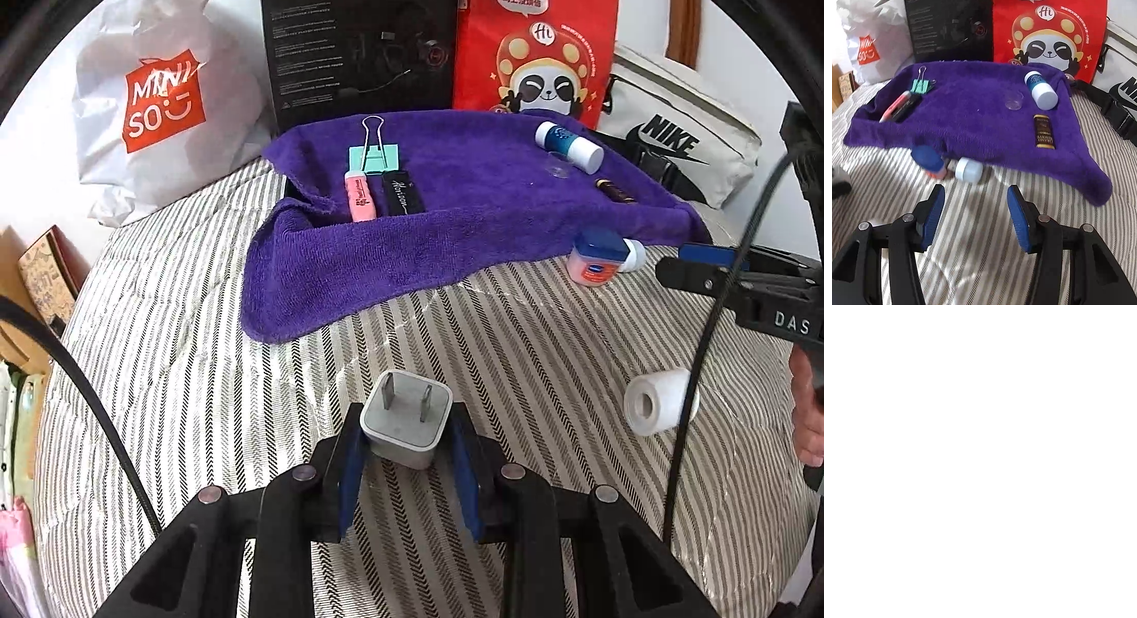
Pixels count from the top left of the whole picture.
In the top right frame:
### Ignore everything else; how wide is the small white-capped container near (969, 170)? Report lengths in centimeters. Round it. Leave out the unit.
3

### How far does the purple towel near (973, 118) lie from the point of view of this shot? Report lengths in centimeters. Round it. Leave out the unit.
22

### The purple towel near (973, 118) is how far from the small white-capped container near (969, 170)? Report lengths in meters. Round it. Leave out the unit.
0.09

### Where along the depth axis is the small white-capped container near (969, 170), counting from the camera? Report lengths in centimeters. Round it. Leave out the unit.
15

